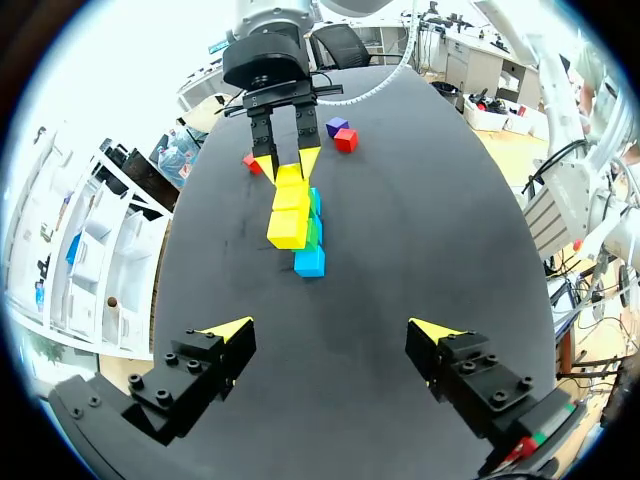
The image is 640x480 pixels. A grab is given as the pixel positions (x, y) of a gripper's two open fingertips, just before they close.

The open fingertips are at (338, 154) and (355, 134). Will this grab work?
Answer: Yes

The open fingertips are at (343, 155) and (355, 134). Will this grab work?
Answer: Yes

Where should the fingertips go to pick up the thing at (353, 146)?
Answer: [[326, 147], [367, 140]]

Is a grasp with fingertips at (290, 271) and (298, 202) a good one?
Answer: No

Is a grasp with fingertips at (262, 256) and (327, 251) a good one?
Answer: No

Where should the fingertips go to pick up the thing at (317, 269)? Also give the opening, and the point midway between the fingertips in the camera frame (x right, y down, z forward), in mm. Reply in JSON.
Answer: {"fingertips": [[267, 226], [327, 200]], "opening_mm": 76, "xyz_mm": [-38, -36, 238]}

